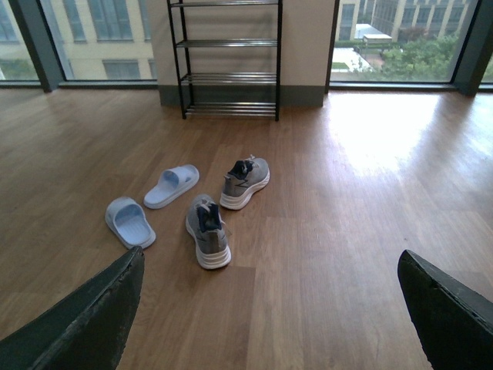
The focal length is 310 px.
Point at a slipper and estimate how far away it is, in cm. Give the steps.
Location: (177, 180)
Edges: (144, 202), (195, 167)
Size in pixels = sqrt((195 - 144)^2 + (202 - 167)^2) = 62 px
Real size: about 21.0 cm
Distance from the camera = focal length * real size / size in pixels = 310 * 21.0 / 62 = 105.0 cm
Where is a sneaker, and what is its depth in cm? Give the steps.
Location: (249, 176)
Edges: (231, 170), (253, 193)
Size in pixels = sqrt((253 - 231)^2 + (193 - 170)^2) = 32 px
Real size: about 10.1 cm
Distance from the camera = focal length * real size / size in pixels = 310 * 10.1 / 32 = 97.8 cm
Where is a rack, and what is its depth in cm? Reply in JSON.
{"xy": [269, 80], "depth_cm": 164.0}
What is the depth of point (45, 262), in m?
0.776
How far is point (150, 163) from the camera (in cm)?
119.6
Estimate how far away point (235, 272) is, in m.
0.736
